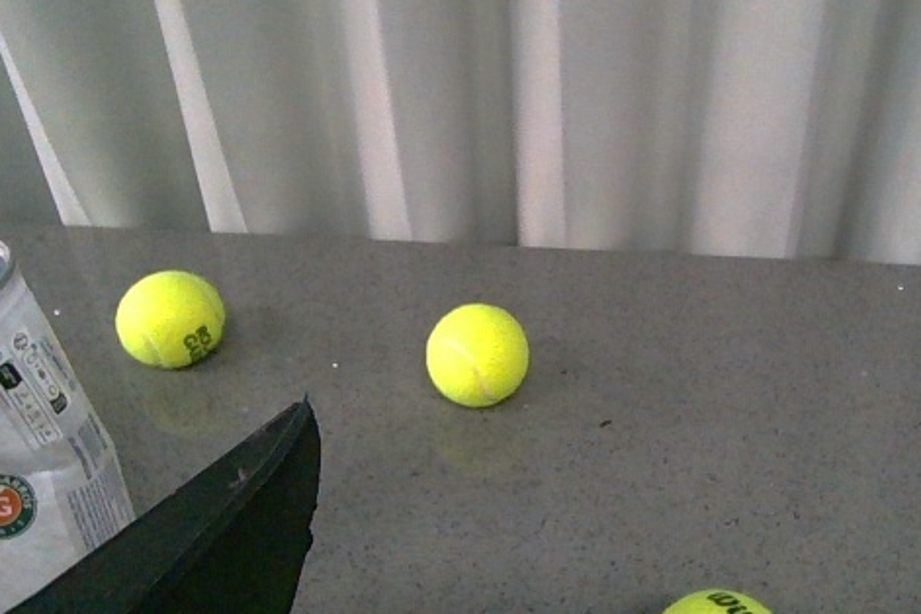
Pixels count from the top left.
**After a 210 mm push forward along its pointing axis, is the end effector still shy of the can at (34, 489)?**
no

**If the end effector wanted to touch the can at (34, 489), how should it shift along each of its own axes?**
left 20.2 cm; down 14.3 cm; forward 12.3 cm

